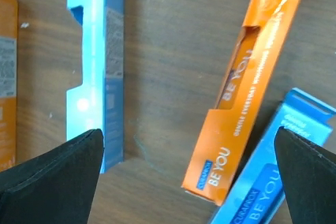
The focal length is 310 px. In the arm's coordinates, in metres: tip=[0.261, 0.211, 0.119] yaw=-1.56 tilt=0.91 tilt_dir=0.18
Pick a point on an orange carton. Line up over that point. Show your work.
Orange carton: at (252, 82)
Where the gripper would land: (210, 124)
Gap right in the image: about 0.029 m
Gap up in the image: about 0.029 m
Image right, in the arm's axes = (cos(yaw), sin(yaw)) = (cos(-1.56), sin(-1.56)) = (0.011, -1.000)
Image up, in the arm's axes = (-sin(yaw), cos(yaw)) = (1.000, 0.011)
Move = gap right * image right + gap up * image up = 0.029 * (0.011, -1.000) + 0.029 * (1.000, 0.011) = (0.029, -0.029) m
Target = tip + move = (0.261, 0.211) + (0.029, -0.029) = (0.290, 0.182) m
Distance to move = sqrt(0.029^2 + (-0.029)^2) = 0.041 m
Lined up already (within 0.02 m)? 0.041 >= 0.02, so no
